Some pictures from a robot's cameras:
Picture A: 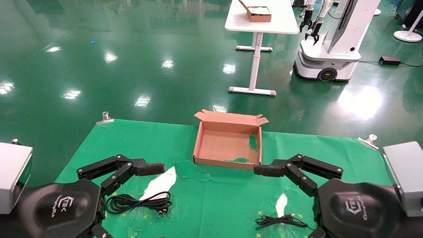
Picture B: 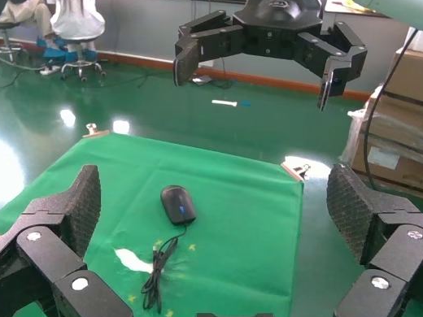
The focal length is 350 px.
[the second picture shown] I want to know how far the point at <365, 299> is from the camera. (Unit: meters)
The camera is 0.084 m from the point at <365, 299>.
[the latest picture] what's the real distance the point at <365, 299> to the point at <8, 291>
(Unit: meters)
Straight line: 0.093 m.
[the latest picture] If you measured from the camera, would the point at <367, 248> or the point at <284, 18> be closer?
The point at <367, 248>, by the look of it.
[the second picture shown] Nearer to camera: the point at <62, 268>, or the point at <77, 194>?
Pretty sure it's the point at <62, 268>.
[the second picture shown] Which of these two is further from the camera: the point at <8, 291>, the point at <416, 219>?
Farther: the point at <416, 219>
